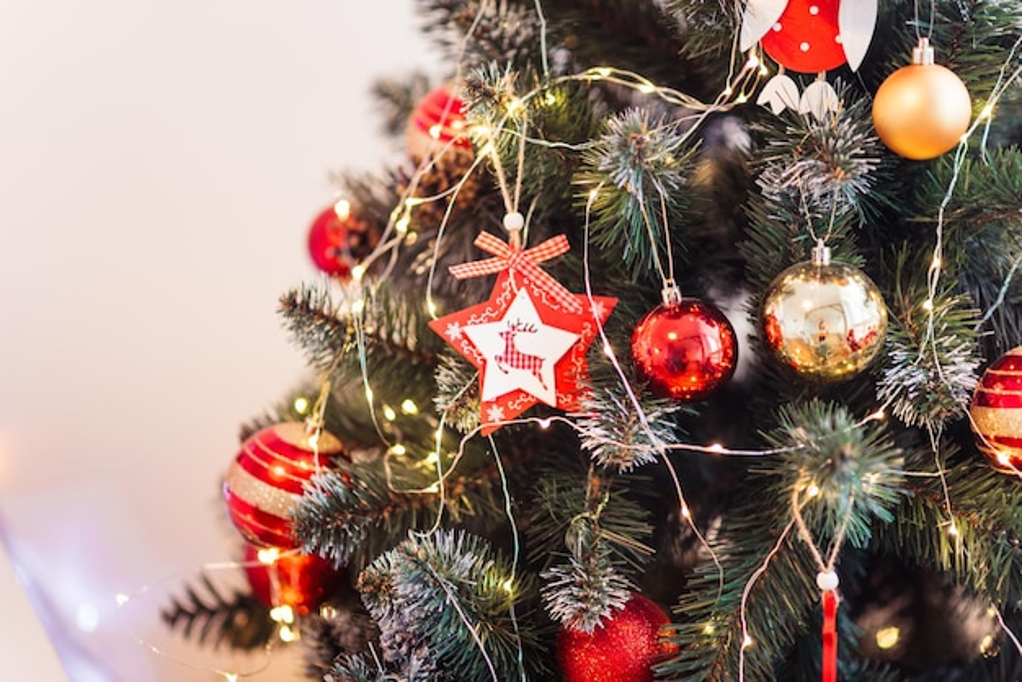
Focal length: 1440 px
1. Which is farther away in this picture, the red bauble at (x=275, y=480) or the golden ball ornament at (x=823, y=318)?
red bauble
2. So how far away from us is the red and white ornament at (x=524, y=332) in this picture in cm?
72.8
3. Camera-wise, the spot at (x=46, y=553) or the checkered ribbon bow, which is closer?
checkered ribbon bow
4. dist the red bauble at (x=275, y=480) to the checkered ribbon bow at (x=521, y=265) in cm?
18.8
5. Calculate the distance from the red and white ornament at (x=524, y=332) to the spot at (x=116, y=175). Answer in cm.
43.6
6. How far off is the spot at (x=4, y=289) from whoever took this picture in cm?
97.7
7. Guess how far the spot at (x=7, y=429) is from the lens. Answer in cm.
97.1
